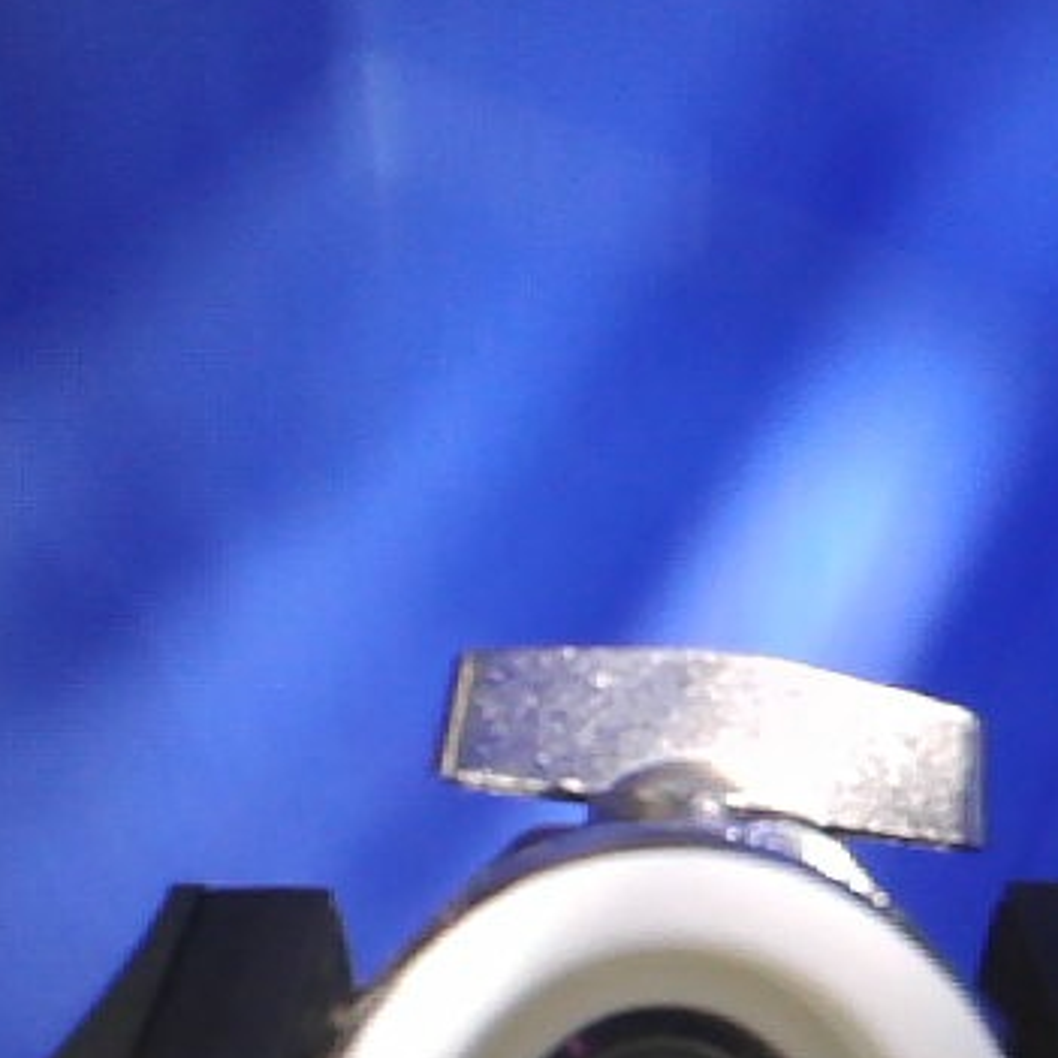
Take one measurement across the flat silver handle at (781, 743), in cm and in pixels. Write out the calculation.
Actual span ≈ 4.5 cm
Edges: (449, 702), (982, 769)
Span in pixels = √((982 - 449)² + (769 - 702)²) = 537 px
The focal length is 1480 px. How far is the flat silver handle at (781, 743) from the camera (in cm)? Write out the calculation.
Depth = focal length × actual span / span in pixels = 1480 × 4.5 / 537 = 12.4 cm
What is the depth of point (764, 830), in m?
0.101
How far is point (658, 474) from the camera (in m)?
0.385
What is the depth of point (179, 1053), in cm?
8.5
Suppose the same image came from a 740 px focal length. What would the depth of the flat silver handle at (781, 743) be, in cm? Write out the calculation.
Depth = focal length × actual span / span in pixels = 740 × 4.5 / 537 = 6.2 cm
